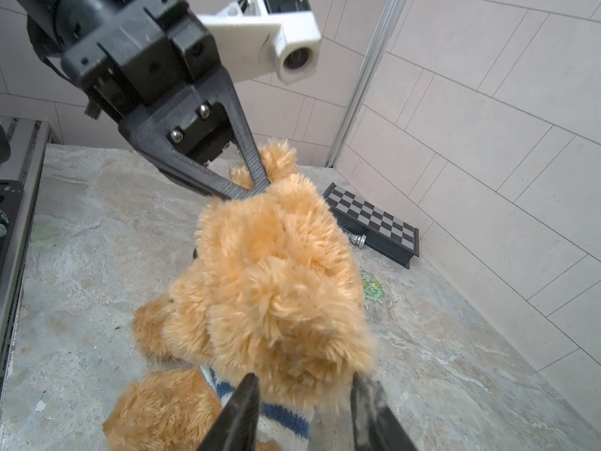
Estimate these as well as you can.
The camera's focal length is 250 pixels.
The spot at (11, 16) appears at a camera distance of 42.5cm.
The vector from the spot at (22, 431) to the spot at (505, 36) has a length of 86.5cm.
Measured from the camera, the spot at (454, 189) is 59.9cm away.
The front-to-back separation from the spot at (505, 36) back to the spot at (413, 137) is 15.6cm.
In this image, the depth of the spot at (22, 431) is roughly 19.4cm.
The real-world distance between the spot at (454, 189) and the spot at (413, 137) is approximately 17.0cm.
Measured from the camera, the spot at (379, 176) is 76.7cm away.
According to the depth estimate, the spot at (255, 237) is 12.8cm from the camera.
